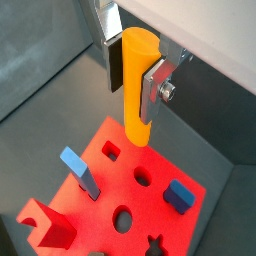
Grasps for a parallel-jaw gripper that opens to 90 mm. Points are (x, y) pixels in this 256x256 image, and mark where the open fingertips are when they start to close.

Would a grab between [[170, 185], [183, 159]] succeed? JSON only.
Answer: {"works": false, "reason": "finger_hits_object"}

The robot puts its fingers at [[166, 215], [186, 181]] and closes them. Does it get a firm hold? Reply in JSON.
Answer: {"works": true}

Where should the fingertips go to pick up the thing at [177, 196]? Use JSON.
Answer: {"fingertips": [[169, 212], [184, 184]]}

